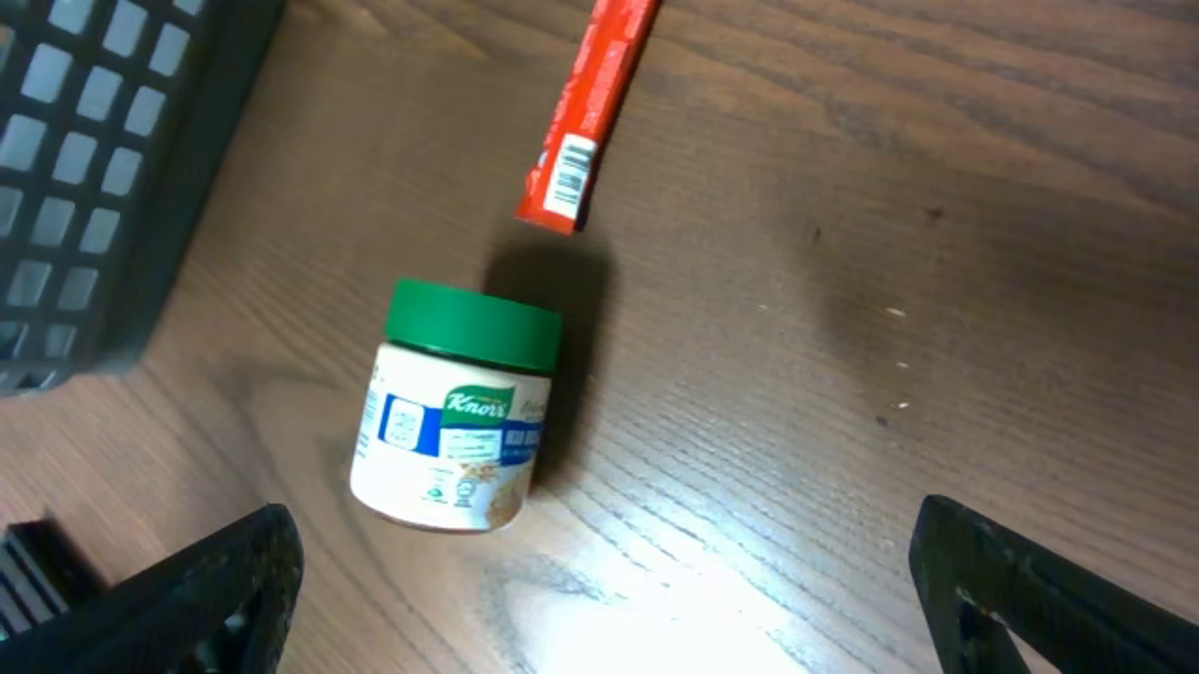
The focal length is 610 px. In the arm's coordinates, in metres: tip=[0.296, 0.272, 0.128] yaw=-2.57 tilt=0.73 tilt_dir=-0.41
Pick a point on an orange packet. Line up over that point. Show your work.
Orange packet: at (559, 180)
Spot straight below the gripper: (766, 489)
Offset right in the image: about -0.078 m
Offset up in the image: about 0.125 m
Image right, in the arm's axes = (cos(yaw), sin(yaw)) = (cos(-2.57), sin(-2.57)) = (-0.841, -0.541)
Image up, in the arm's axes = (-sin(yaw), cos(yaw)) = (0.541, -0.841)
Move = offset right * image right + offset up * image up = -0.078 * (-0.841, -0.541) + 0.125 * (0.541, -0.841) = (0.133, -0.063) m
Goal = tip + move = (0.296, 0.272) + (0.133, -0.063) = (0.429, 0.209) m
Distance to move = sqrt(0.133^2 + (-0.063)^2) = 0.147 m
Lined up before the move (within 0.02 m)? 0.147 >= 0.02, so no
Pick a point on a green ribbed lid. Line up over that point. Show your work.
Green ribbed lid: at (463, 324)
Spot straight below the gripper: (766, 489)
Offset right in the image: about -0.086 m
Offset up in the image: about 0.055 m
Image right, in the arm's axes = (cos(yaw), sin(yaw)) = (cos(-2.57), sin(-2.57)) = (-0.841, -0.541)
Image up, in the arm's axes = (-sin(yaw), cos(yaw)) = (0.541, -0.841)
Move = offset right * image right + offset up * image up = -0.086 * (-0.841, -0.541) + 0.055 * (0.541, -0.841) = (0.102, 0.000) m
Goal = tip + move = (0.296, 0.272) + (0.102, 0.000) = (0.398, 0.272) m
Distance to move = sqrt(0.102^2 + 0.000^2) = 0.102 m
Lined up before the move (within 0.02 m)? 0.102 >= 0.02, so no
